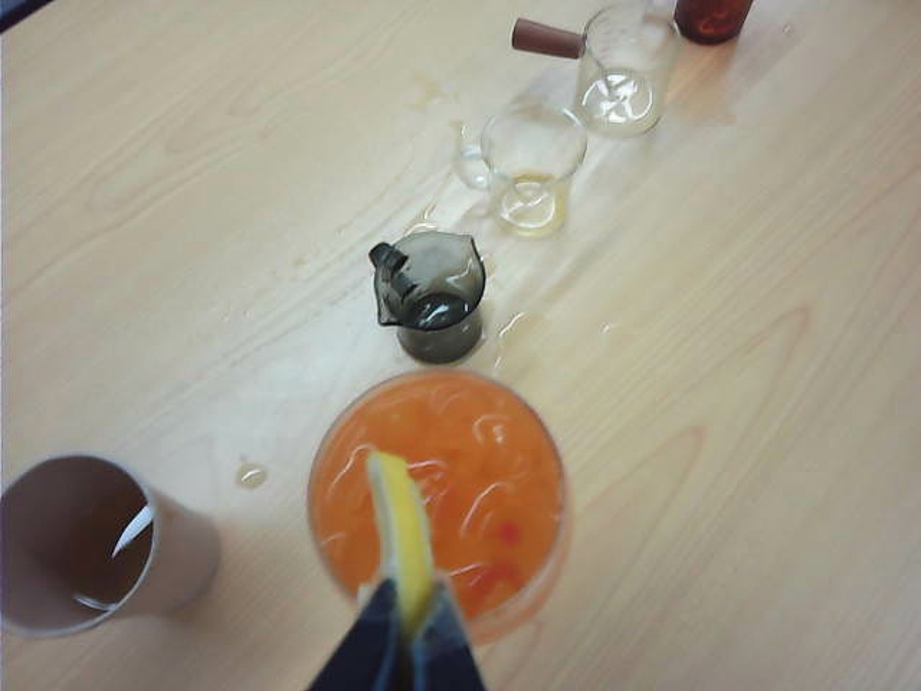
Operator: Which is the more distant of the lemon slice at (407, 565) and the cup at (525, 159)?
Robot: The cup
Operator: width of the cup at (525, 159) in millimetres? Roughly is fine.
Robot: 79 mm
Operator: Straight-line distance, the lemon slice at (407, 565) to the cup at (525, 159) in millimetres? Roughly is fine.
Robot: 379 mm
